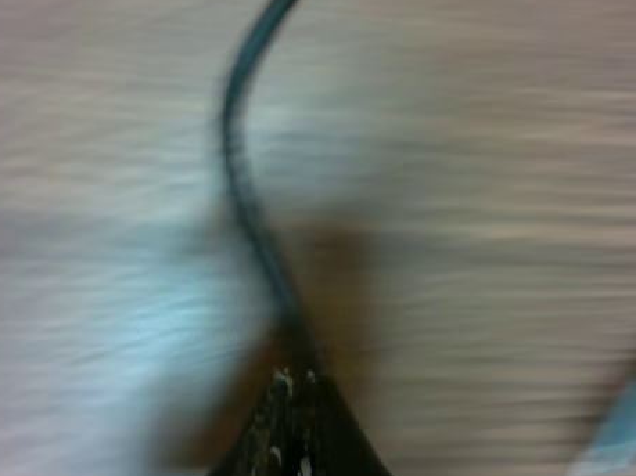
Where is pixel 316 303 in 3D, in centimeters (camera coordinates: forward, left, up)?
(10.7, 0.0, -1.6)

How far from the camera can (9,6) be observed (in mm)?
104

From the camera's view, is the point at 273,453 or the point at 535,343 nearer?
the point at 273,453

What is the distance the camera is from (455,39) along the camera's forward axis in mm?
115

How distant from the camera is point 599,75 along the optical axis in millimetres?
119

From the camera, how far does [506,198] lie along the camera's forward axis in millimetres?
115

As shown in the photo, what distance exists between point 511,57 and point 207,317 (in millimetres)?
102

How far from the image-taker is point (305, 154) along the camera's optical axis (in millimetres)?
110

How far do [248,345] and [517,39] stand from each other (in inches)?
4.09

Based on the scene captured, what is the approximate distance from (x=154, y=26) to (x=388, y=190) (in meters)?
0.07

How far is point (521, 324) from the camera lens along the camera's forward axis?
113 mm

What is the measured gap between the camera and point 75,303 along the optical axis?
10.2 cm

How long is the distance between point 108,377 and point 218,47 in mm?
82

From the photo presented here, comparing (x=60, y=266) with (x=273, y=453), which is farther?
(x=60, y=266)

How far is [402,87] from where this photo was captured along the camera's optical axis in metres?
0.11

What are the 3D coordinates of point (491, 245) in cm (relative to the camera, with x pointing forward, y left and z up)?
(11.4, -4.3, -0.2)

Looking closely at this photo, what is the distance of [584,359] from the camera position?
0.375ft

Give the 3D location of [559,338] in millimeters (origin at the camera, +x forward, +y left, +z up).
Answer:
(114, -61, -25)

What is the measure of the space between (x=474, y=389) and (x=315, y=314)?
4.3cm

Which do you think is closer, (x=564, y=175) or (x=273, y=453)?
(x=273, y=453)

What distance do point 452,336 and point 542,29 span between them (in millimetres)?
84
